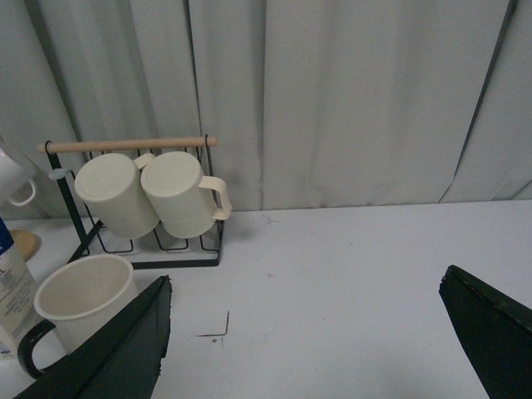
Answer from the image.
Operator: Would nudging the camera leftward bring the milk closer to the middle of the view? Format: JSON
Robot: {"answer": "yes"}
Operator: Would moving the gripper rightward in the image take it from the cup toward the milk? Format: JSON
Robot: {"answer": "no"}
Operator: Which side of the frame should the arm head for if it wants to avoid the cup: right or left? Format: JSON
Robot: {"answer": "right"}
